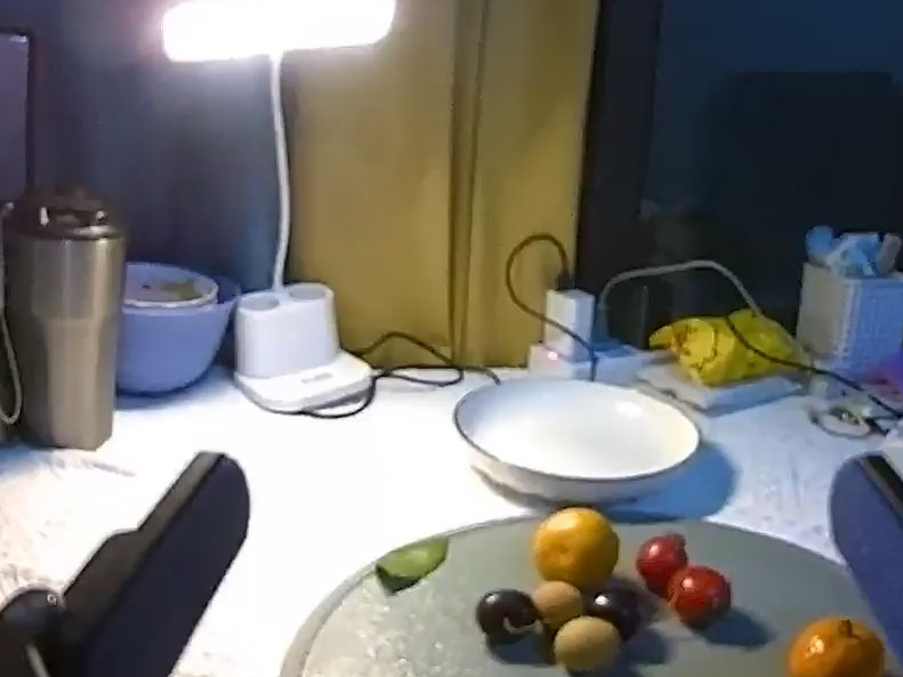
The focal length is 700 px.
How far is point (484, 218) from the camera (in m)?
0.64
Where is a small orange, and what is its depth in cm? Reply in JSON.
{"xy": [833, 663], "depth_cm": 23.6}
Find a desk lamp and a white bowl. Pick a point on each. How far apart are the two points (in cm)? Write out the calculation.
Desk lamp: pixel (295, 364), depth ≈ 55.8 cm
White bowl: pixel (541, 436), depth ≈ 51.6 cm
Offset in the image plane ≈ 21.1 cm
Depth offset = 55.8 − 51.6 = 4.2 cm
Straight-line distance = √(offset in the image plane² + depth offset²) = √(21.1² + 4.2²) = 21.5 cm
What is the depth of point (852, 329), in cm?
65.9
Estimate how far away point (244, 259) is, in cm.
56.2
